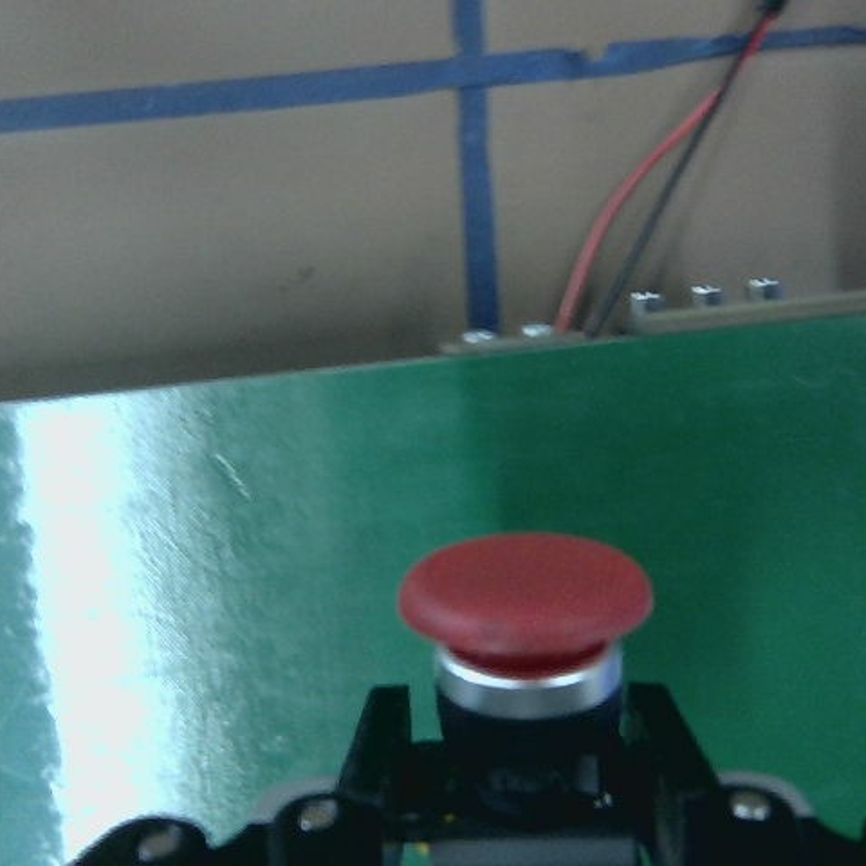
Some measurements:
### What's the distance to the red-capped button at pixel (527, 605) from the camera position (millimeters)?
150 mm

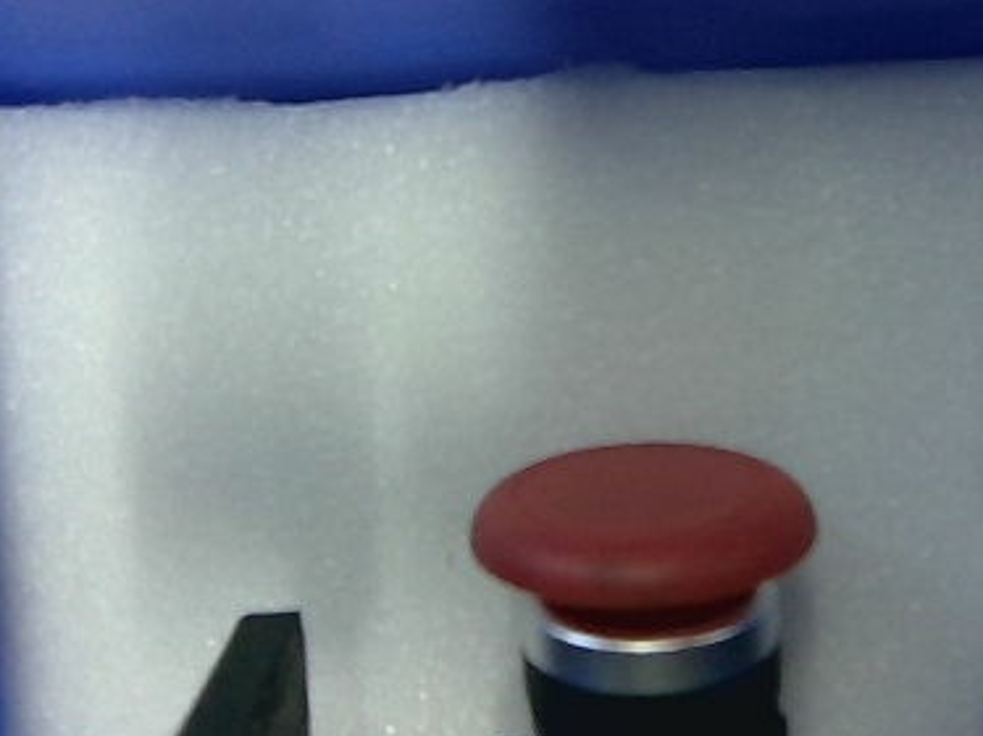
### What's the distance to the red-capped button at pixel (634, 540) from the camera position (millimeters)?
127 mm

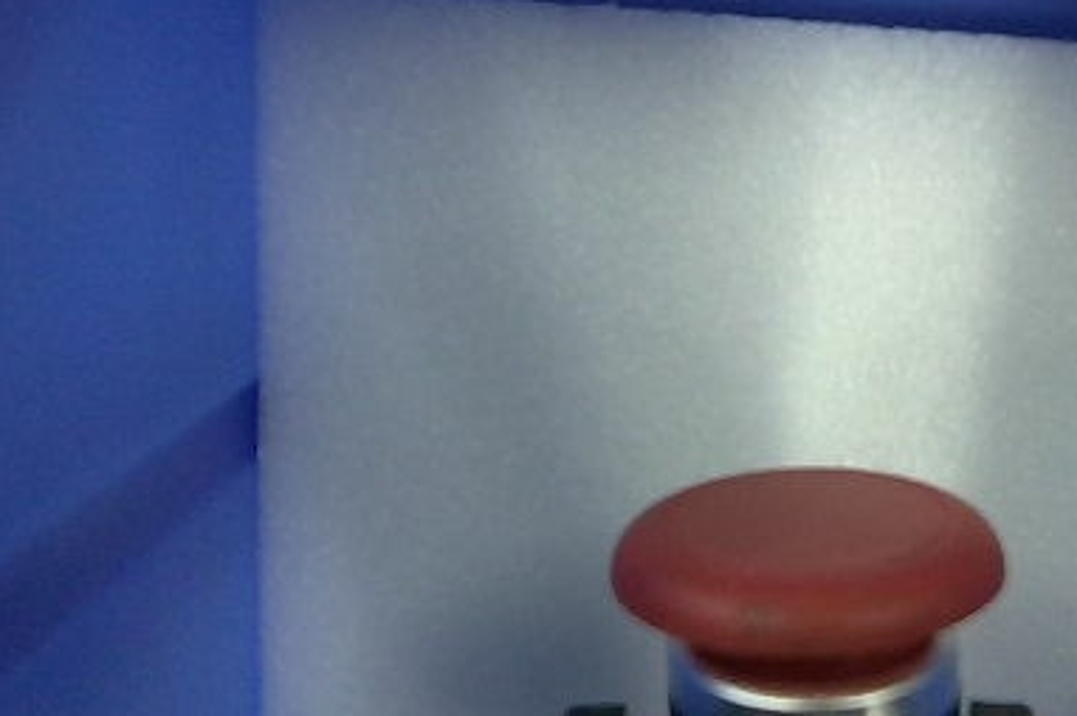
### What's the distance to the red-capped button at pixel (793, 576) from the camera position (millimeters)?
133 mm

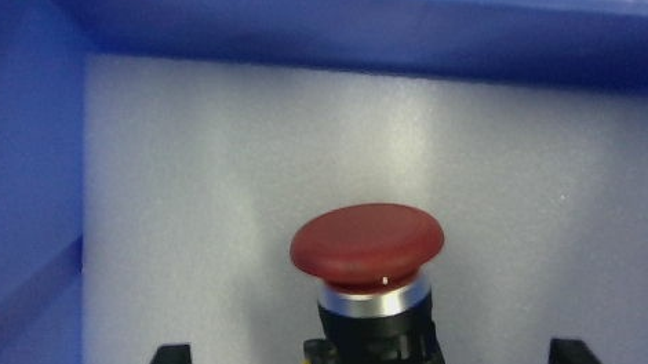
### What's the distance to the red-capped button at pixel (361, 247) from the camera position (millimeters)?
159 mm

